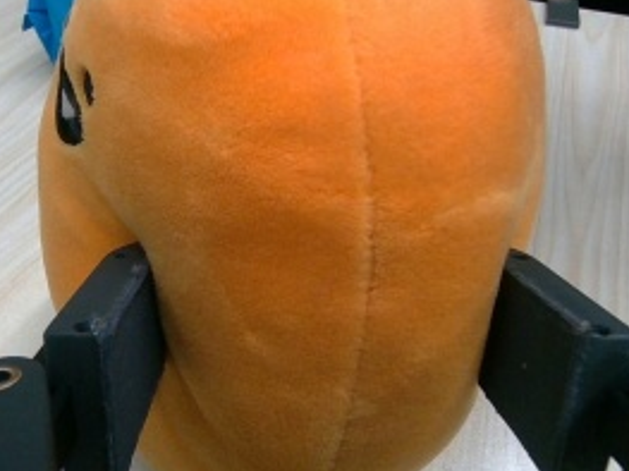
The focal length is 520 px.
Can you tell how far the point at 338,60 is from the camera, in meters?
Around 0.06 meters.

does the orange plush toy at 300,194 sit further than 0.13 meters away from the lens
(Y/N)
N.

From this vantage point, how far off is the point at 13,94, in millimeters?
It's about 269 millimeters away.

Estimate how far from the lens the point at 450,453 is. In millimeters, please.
The point at 450,453 sits about 151 millimeters away.

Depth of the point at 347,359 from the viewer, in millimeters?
It's roughly 74 millimeters from the lens.

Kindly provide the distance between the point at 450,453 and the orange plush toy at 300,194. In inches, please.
5 inches

